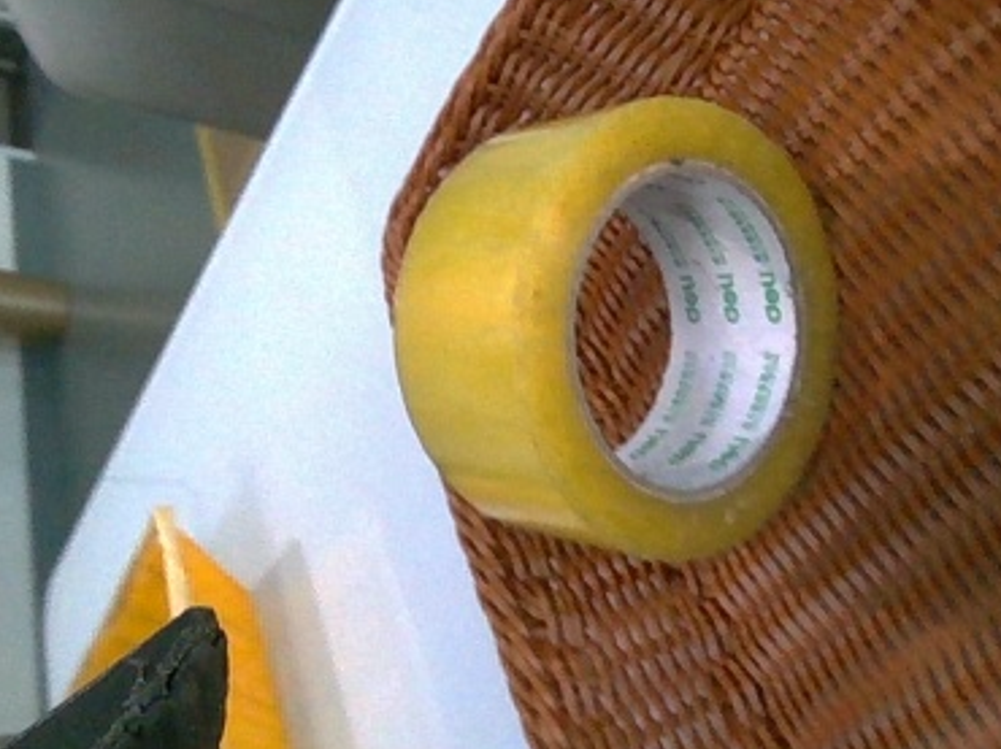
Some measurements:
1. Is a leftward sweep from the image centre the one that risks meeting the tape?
No.
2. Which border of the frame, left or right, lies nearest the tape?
Right.
